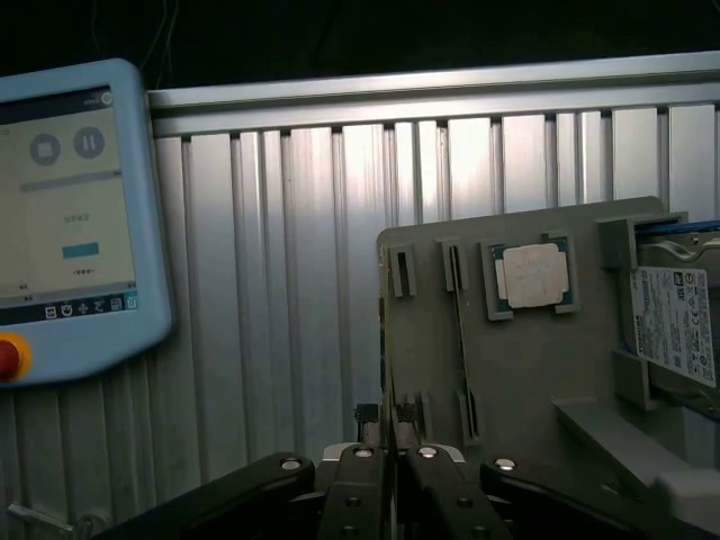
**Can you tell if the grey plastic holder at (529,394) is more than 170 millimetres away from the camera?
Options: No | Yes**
Yes

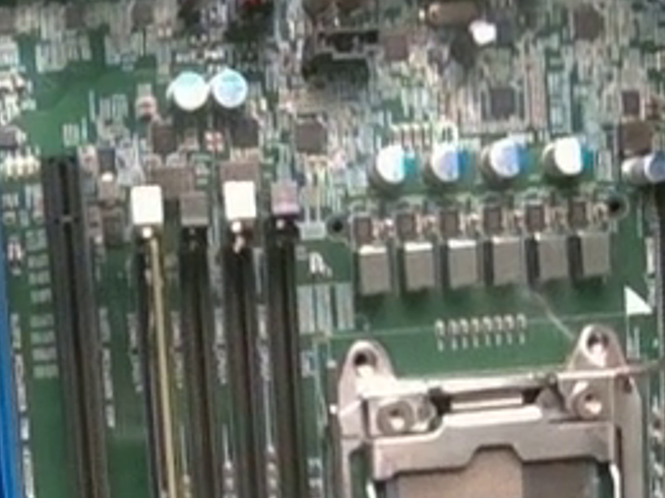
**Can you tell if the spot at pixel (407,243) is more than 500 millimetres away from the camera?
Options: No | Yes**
No

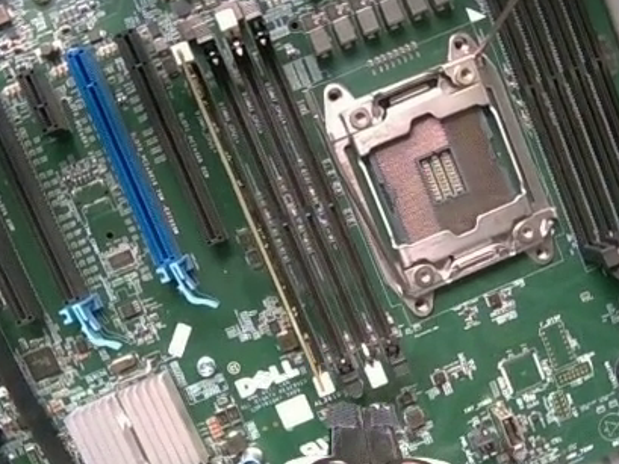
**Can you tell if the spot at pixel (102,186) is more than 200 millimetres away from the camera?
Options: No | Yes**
Yes

